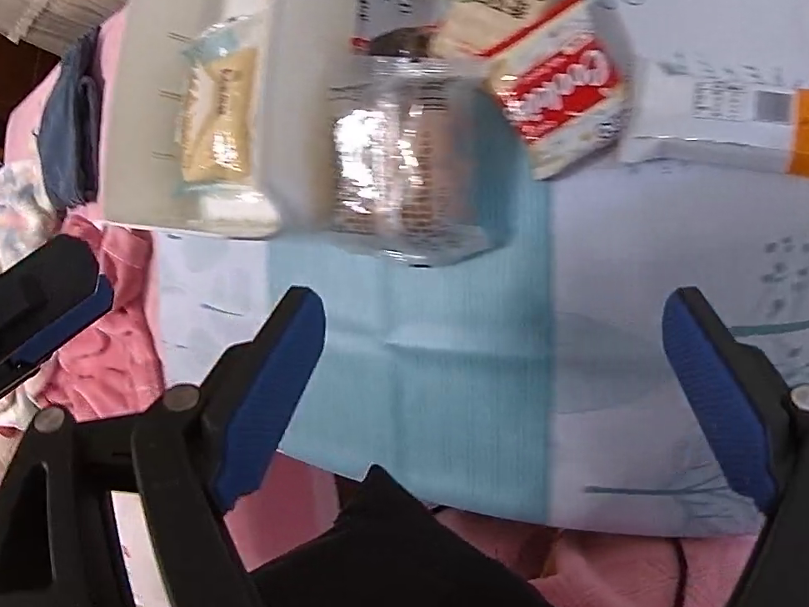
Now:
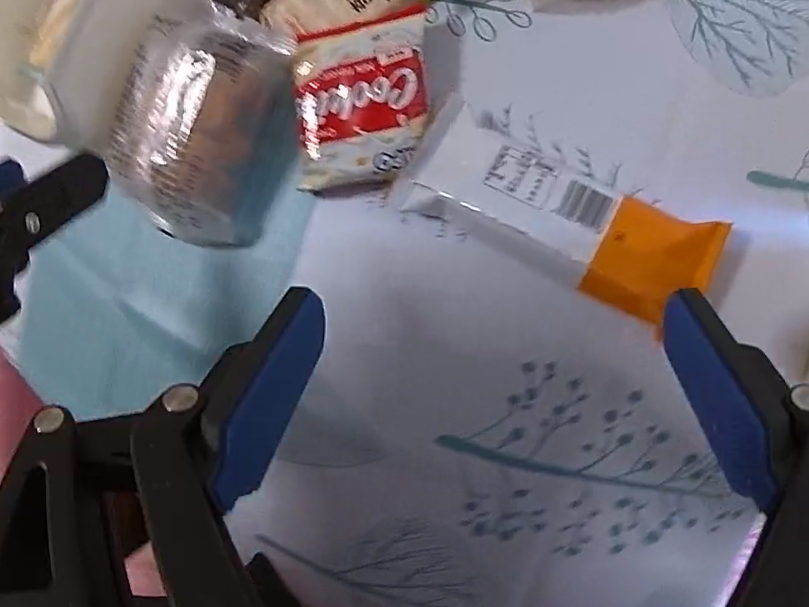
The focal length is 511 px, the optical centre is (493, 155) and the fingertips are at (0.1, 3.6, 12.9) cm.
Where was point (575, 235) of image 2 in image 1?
[775, 132]
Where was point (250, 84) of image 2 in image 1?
[456, 111]
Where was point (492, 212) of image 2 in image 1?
[710, 137]
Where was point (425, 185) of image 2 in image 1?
[646, 136]
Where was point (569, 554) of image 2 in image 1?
out of view
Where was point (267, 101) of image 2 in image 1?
[471, 121]
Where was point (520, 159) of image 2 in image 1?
[713, 89]
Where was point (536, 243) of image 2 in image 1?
[751, 149]
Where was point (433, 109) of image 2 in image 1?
[626, 74]
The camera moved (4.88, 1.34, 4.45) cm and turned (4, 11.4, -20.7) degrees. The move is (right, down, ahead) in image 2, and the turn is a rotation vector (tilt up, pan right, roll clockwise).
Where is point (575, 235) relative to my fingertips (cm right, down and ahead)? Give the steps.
Match in image 1: (775, 132)
Lens distortion: too large to triangulate
Depth by eye ~ 18.2 cm
Right of the camera = (x - centre x) * depth / focal length = (575 - 493) * 18.2 / 511 = 2.9 cm
Down from the camera = (y - centre y) * depth / focal length = (235 - 155) * 18.2 / 511 = 2.8 cm
Offset = (right, down, depth) - fingertips = (2.9, 2.8, 18.2) - (0.1, 3.6, 12.9) = (2.8, -0.8, 5.3) cm
Would closing now pinch that exact spot? no
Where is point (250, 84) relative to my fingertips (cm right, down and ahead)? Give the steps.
Match in image 1: (456, 111)
Lens distortion: too large to triangulate
Depth by eye ~ 21.7 cm
Right of the camera ~ -11.3 cm
Down from the camera ~ -3.3 cm
Offset = (right, down, depth) - fingertips = (-11.3, -3.3, 21.7) - (0.1, 3.6, 12.9) = (-11.4, -6.9, 8.8) cm
Would closing now pinch that exact spot? no
